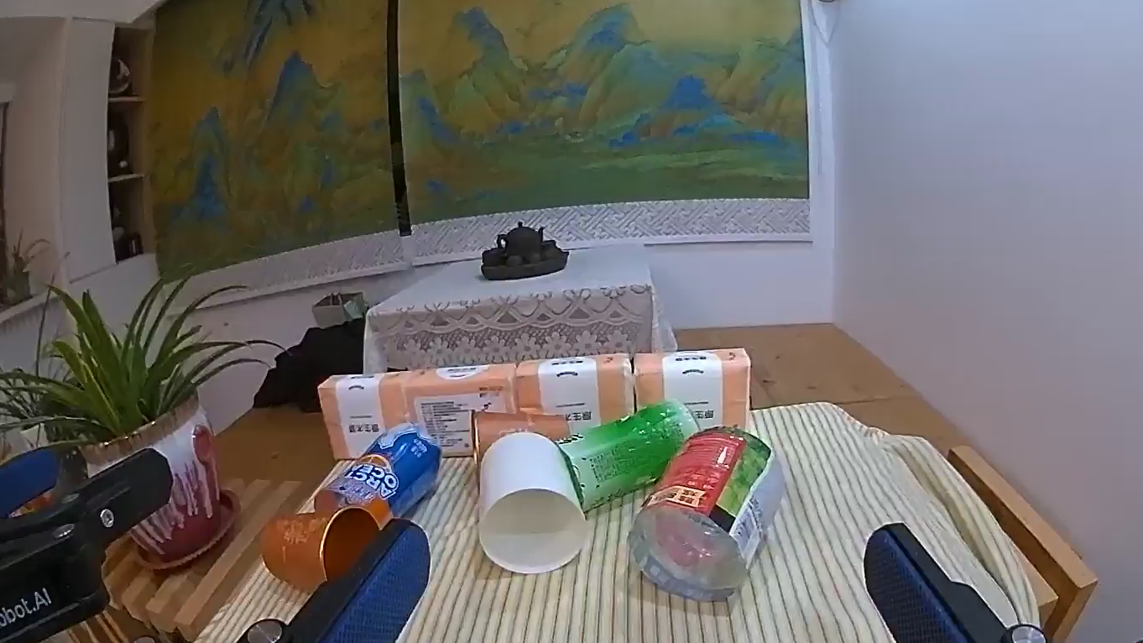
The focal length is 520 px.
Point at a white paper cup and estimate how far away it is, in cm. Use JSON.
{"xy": [532, 520], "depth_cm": 33.1}
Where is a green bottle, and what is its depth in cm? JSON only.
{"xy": [621, 457], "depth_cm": 41.0}
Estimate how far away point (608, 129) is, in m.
1.621
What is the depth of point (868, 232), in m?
1.487
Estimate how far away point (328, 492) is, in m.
0.332
